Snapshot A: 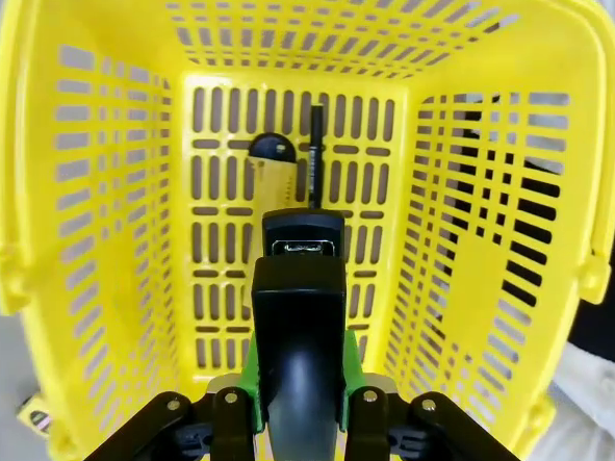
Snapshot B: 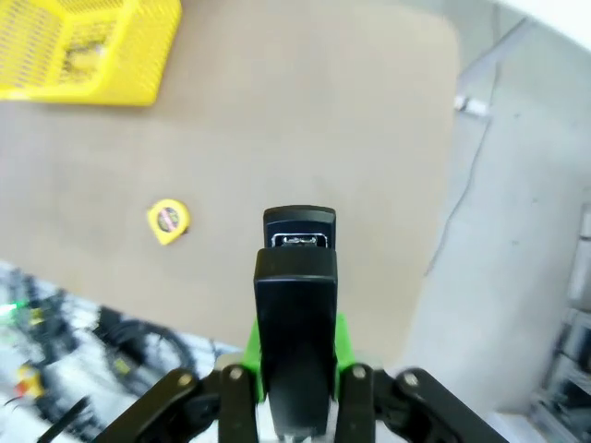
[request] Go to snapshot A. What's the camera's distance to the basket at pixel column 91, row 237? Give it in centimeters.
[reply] about 15.8 cm
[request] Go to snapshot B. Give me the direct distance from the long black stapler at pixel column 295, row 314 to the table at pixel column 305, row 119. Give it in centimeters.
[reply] about 42.1 cm
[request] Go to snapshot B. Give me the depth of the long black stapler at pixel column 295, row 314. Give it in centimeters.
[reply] about 10.2 cm
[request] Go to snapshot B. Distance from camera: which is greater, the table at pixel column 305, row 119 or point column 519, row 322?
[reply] point column 519, row 322
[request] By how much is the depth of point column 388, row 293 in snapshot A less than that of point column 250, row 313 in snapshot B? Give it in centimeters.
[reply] 17.3 cm
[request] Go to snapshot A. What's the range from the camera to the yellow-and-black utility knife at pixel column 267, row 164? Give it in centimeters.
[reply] about 27.7 cm
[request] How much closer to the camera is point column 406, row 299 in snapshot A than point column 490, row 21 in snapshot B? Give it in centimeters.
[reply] 96.0 cm
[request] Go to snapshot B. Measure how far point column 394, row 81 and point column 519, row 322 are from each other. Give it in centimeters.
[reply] about 151.3 cm
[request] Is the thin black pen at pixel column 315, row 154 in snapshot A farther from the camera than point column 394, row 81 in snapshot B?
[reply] no
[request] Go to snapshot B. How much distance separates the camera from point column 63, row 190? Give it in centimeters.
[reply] about 51.3 cm
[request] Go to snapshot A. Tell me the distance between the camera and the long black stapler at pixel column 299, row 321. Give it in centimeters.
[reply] about 9.9 cm
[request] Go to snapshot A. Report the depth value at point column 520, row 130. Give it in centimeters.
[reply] about 18.4 cm
